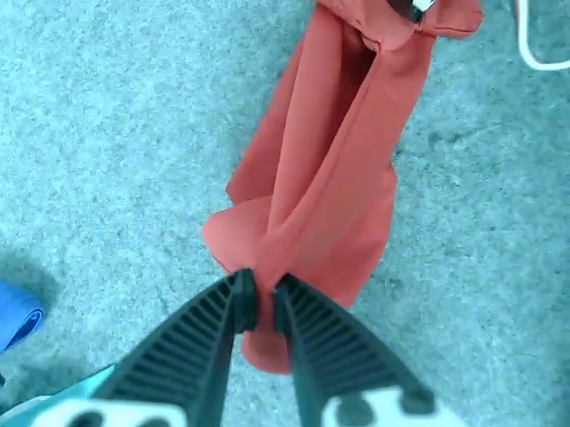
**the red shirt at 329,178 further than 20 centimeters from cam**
no

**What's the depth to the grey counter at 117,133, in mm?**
321 millimeters

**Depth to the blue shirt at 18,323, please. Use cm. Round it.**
29 centimeters

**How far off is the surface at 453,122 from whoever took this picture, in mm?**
282 millimeters

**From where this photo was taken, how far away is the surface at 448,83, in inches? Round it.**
11 inches

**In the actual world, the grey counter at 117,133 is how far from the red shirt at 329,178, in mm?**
249 millimeters

